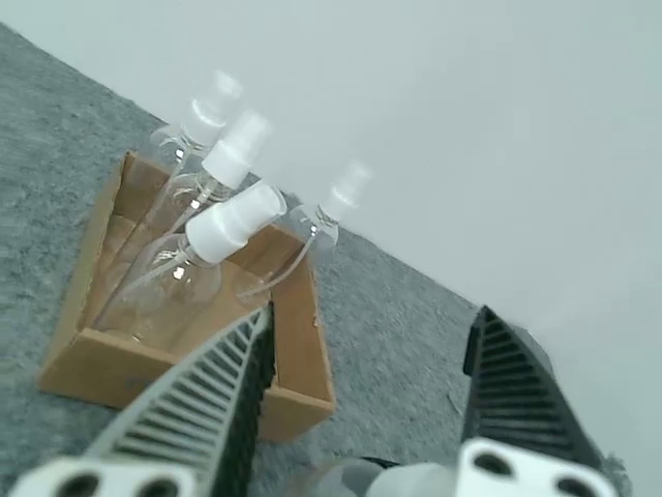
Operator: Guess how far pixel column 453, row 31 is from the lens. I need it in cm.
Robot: About 44.9 centimeters from the camera.
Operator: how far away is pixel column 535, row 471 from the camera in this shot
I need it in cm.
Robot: 7.5 centimeters.
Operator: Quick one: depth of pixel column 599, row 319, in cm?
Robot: 71.4 centimeters.
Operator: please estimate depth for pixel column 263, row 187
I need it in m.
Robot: It's about 0.194 meters away.
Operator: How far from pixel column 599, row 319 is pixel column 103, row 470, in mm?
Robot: Straight line: 785 millimeters.
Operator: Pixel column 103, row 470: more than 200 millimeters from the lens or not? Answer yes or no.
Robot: no
